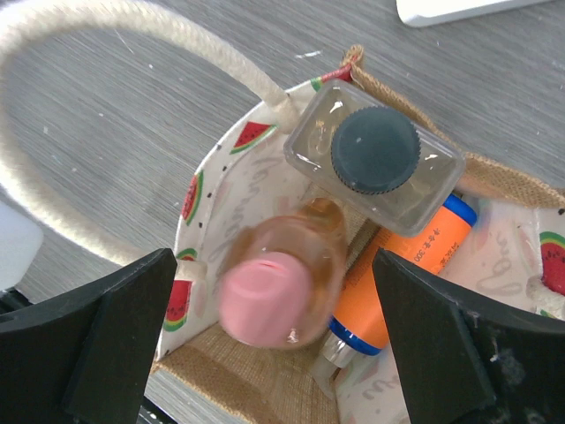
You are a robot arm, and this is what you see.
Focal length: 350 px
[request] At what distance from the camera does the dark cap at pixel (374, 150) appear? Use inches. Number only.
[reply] 5.3
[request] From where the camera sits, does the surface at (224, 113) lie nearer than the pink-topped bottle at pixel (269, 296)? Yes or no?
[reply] No.
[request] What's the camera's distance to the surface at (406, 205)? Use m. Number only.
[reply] 0.146
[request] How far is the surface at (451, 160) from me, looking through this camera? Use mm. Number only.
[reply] 150
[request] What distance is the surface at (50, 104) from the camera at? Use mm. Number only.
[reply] 370
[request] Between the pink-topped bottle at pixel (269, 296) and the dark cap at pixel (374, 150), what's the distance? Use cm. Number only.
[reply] 6.8
